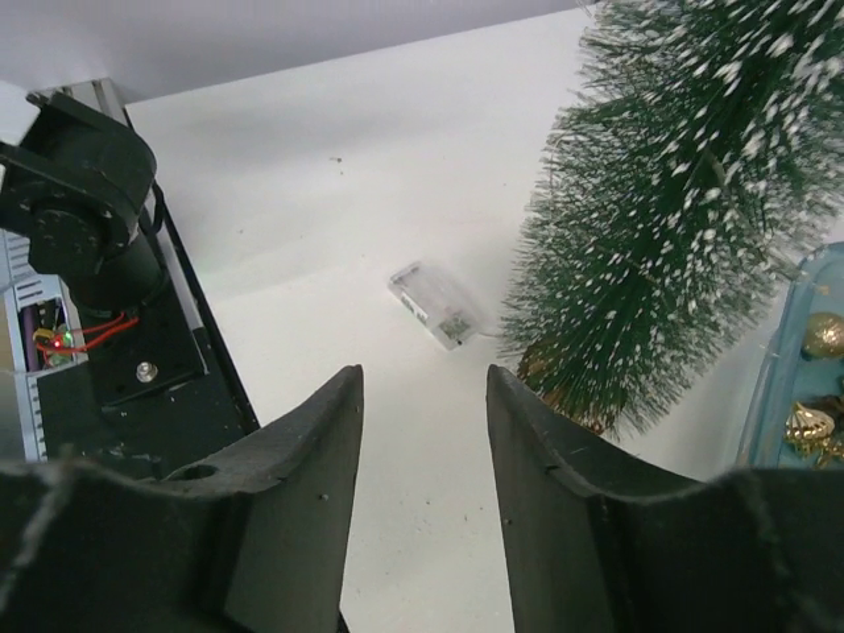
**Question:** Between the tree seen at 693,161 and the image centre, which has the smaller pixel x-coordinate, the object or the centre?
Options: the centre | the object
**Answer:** the centre

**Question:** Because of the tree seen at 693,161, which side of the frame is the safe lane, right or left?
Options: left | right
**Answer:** left

